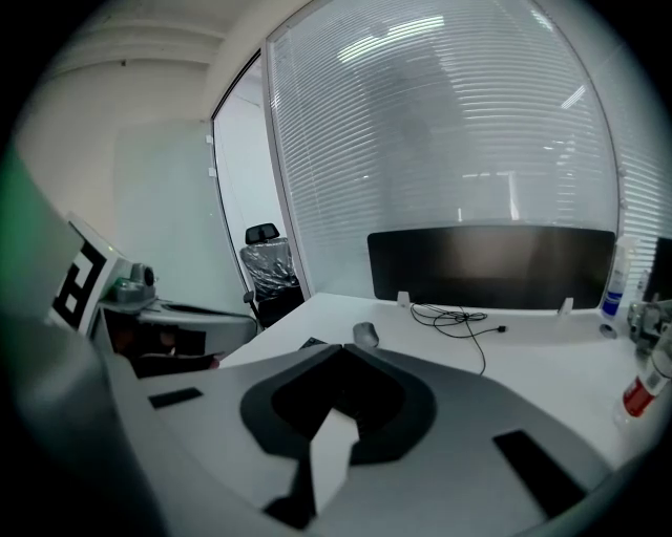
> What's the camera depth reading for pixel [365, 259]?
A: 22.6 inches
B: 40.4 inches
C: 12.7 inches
A
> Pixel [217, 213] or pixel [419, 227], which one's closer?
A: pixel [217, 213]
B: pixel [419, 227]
B
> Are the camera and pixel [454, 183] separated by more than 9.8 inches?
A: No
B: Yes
B
